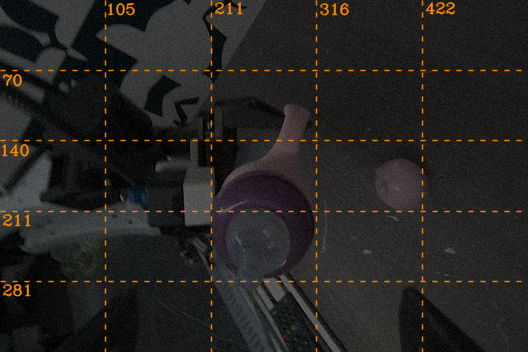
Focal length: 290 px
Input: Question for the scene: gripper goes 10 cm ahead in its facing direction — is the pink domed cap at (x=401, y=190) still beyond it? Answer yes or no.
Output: Yes
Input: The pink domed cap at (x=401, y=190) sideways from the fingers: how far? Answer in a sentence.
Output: It's 16.7 cm right.
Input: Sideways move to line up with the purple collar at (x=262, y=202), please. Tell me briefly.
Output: Looks like 0.7 cm left.
